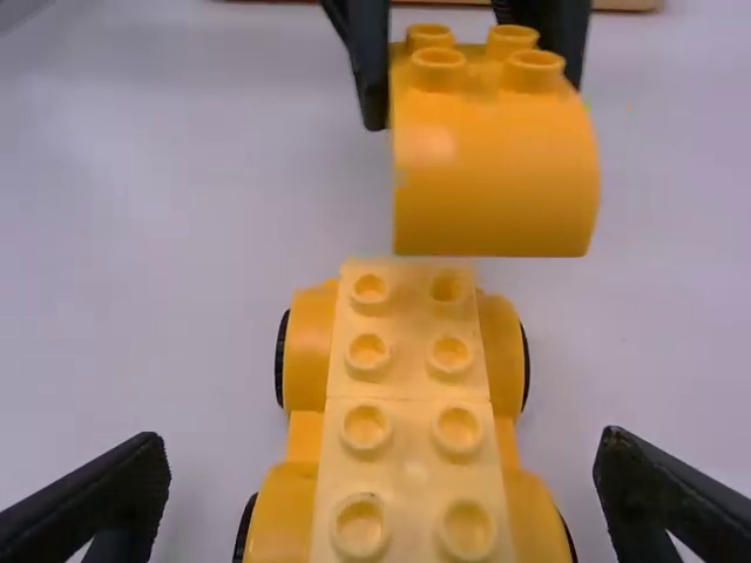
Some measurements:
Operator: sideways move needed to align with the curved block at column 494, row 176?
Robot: 1.7 cm to the right
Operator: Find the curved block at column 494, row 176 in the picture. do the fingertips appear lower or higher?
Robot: lower
